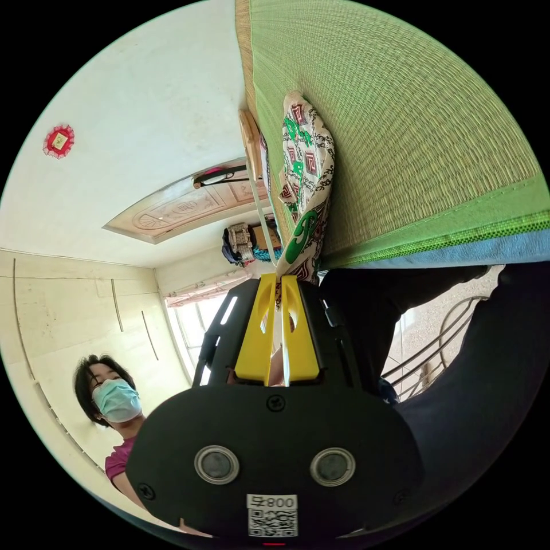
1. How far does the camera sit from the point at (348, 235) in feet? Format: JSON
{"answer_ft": 0.7}
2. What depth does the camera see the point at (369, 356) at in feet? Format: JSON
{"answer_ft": 0.8}
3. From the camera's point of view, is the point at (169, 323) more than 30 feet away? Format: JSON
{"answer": false}
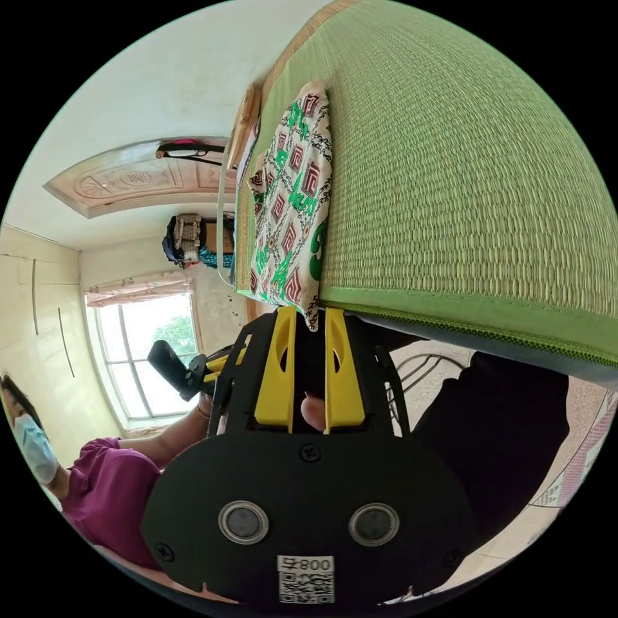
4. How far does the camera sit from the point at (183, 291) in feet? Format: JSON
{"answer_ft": 8.1}
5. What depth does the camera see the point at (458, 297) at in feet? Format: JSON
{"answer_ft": 0.3}
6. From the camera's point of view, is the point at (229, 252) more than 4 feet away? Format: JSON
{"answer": true}
